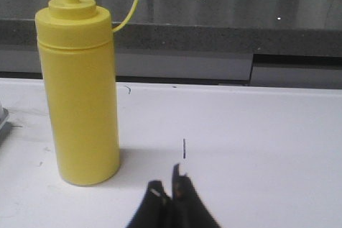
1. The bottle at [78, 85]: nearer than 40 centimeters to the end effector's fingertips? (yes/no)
yes
